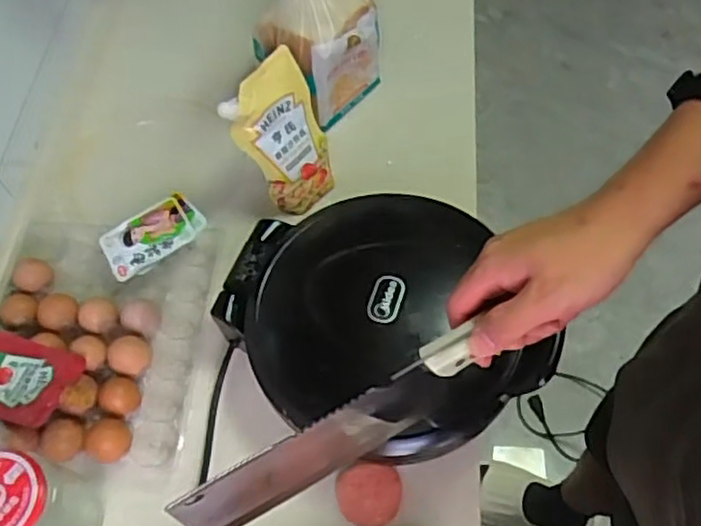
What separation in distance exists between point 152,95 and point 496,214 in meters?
1.137

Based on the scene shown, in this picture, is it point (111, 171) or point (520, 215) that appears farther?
point (520, 215)

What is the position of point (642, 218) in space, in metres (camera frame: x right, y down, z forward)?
(0.178, -0.027, 0.408)

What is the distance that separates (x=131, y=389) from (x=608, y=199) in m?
0.521

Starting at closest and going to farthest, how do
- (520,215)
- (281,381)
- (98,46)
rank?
(281,381)
(98,46)
(520,215)

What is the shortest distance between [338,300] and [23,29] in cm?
57.2

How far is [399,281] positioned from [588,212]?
0.278 metres

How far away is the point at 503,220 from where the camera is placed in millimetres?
1882

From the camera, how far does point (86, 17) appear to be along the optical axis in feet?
3.410

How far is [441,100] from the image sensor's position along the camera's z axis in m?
1.039

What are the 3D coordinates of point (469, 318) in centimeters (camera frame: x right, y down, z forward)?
(8.0, 3.7, 45.1)

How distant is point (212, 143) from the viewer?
0.928 metres

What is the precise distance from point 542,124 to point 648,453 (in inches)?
66.89

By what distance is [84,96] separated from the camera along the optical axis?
3.162 ft

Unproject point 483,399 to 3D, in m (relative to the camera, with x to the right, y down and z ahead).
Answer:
(0.121, 0.124, 0.615)

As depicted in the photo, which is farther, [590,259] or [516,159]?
[516,159]

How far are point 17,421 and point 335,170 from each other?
45.4cm

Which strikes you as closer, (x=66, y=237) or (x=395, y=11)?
(x=66, y=237)

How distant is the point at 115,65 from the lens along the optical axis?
104.2 centimetres

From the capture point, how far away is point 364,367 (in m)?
0.634

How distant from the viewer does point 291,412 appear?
0.628 metres

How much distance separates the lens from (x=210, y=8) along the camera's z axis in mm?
1105

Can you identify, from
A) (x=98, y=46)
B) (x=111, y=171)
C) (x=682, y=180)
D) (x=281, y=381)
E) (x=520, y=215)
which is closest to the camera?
(x=682, y=180)
